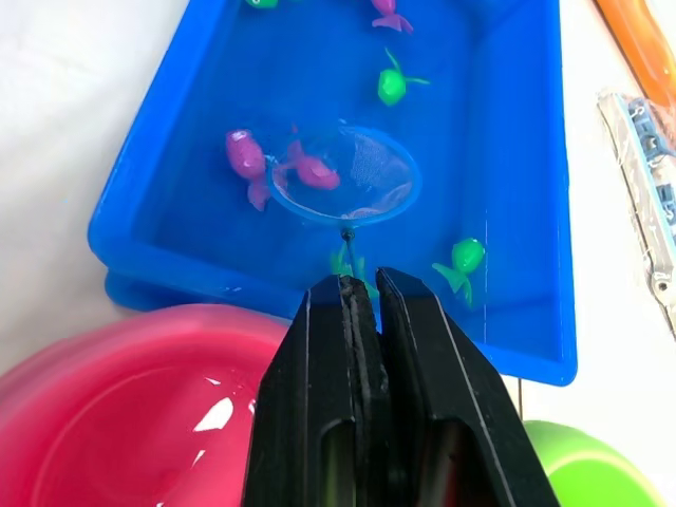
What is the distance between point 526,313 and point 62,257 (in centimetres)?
20.5

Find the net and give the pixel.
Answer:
(349, 174)

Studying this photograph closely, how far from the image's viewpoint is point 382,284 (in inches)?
3.43

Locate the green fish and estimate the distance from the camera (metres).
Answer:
(393,82), 0.246 metres

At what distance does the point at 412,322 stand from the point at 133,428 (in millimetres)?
129

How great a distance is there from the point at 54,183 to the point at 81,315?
0.057m

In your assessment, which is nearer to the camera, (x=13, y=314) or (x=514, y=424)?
(x=514, y=424)

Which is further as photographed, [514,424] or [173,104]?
[173,104]

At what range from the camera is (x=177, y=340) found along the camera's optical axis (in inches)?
4.62

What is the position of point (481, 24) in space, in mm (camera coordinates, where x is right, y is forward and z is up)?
(99, 287, 159)

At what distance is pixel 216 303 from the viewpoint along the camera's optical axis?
0.129 m

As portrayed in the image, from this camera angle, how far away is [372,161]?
0.649ft

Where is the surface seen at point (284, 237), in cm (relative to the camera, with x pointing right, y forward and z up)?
(-2.7, 20.2, 0.7)

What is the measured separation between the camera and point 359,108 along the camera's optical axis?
245 millimetres

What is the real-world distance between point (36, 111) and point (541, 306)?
9.44 inches

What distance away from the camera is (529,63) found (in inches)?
9.54

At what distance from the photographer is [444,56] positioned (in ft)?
0.922

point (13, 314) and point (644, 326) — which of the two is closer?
point (13, 314)

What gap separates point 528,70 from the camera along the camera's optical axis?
0.792 ft
